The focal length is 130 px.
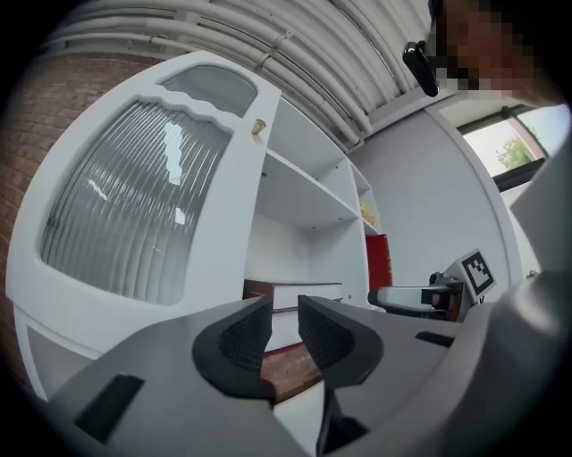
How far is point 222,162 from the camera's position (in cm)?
15.5

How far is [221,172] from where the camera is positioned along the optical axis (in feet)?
0.493

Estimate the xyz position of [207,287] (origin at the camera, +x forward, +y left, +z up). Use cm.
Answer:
(11.2, 7.5, -5.6)

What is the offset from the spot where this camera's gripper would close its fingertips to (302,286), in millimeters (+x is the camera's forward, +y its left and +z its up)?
(56, -13, -21)

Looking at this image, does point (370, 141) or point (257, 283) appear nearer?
point (257, 283)

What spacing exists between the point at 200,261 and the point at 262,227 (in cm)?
35.1

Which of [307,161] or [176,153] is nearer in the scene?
[176,153]

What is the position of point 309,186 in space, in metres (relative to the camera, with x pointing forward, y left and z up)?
(0.323, -0.058, 0.104)

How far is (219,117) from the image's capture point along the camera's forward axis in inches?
6.48

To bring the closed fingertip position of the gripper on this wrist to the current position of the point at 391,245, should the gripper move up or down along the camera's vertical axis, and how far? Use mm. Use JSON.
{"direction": "down", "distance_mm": 57}

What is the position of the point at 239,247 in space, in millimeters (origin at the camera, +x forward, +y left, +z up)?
(142, 52, -21)

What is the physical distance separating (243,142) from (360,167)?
1.332 meters

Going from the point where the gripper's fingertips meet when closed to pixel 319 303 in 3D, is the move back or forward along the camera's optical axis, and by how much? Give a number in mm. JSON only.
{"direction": "back", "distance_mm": 22}

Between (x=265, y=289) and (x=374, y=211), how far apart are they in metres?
0.754

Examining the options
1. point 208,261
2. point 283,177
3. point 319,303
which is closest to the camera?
point 319,303

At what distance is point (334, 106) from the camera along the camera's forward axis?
1.030 metres

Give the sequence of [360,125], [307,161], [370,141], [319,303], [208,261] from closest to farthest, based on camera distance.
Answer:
1. [319,303]
2. [208,261]
3. [307,161]
4. [360,125]
5. [370,141]

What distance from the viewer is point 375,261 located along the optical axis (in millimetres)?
529

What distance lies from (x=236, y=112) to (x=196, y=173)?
0.528 ft

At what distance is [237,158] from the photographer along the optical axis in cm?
17.0

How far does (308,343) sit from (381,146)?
5.084 ft

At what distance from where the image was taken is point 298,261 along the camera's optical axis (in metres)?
0.526

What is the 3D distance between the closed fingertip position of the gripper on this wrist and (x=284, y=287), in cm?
4.3

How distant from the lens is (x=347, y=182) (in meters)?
0.528

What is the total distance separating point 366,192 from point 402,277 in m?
0.581

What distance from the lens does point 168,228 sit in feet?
0.349

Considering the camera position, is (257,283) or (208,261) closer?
(208,261)
